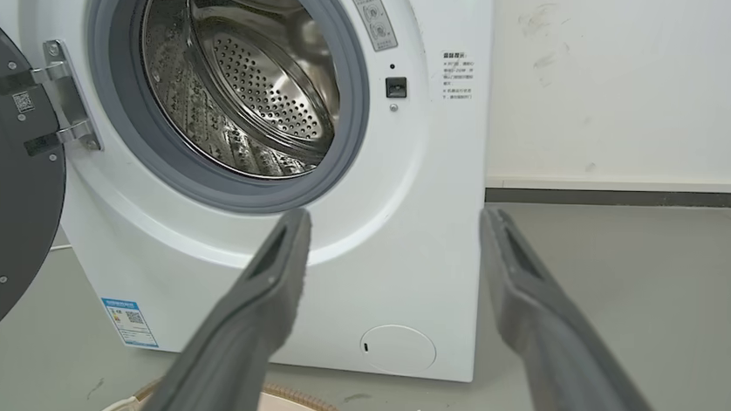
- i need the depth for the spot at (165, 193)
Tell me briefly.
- I'd estimate 0.607 meters.
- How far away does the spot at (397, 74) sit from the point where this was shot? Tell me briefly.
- Depth: 0.457 meters.
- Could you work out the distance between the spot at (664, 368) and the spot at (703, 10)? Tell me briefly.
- About 0.721 meters apart.
